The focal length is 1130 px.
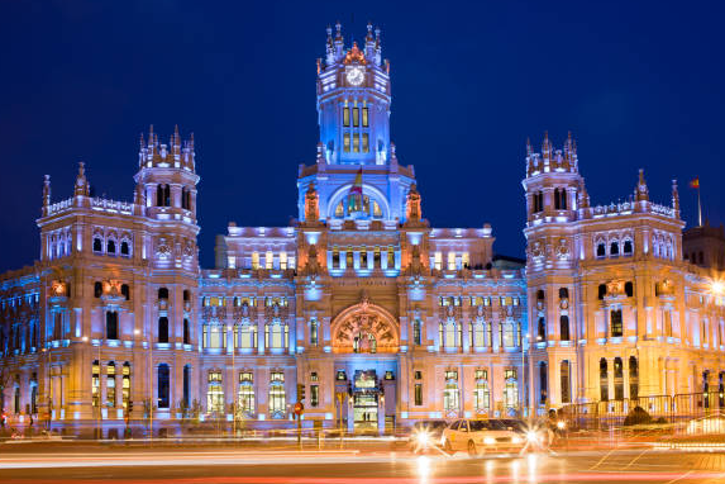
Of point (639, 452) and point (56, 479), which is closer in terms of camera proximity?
point (56, 479)

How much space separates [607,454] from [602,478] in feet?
53.1

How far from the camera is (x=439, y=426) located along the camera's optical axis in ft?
254

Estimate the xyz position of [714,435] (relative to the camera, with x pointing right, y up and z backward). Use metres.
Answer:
(16.57, -9.09, -53.45)

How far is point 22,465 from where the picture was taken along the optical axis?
5055 cm

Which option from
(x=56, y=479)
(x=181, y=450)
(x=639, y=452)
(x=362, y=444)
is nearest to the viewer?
(x=56, y=479)

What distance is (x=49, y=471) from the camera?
4584 centimetres

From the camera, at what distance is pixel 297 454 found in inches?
2340

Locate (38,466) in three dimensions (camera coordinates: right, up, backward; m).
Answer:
(-14.21, -9.86, -49.67)

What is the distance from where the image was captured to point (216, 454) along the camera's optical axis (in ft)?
194

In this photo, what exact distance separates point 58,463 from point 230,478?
14.9m

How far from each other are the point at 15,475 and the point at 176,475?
20.5 feet

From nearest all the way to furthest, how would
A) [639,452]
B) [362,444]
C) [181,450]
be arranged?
[639,452] < [181,450] < [362,444]

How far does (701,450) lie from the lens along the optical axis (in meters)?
52.5

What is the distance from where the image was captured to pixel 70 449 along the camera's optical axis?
7250 cm

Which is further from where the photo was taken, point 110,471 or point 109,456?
point 109,456

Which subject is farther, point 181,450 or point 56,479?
point 181,450

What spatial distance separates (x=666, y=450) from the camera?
182 feet

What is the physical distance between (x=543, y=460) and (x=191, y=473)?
55.1 ft

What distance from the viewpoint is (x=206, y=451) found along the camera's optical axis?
6314cm

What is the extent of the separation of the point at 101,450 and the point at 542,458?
98.4 feet

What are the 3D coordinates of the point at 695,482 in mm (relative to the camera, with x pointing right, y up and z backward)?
(10693, -7706, -36457)

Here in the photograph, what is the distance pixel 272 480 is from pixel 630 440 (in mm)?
34539
